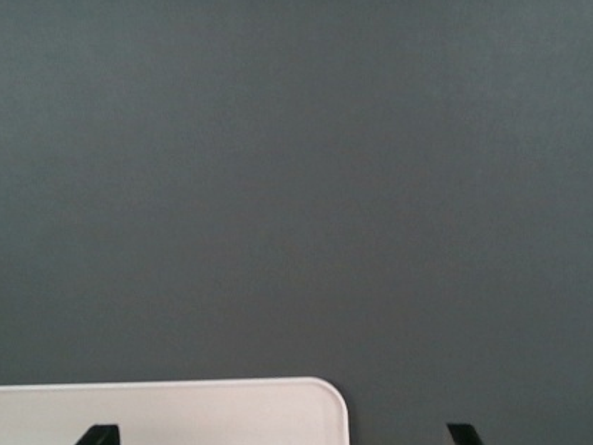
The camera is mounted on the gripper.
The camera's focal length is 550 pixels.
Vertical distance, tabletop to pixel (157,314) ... 0.00m
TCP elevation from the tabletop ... 0.35m
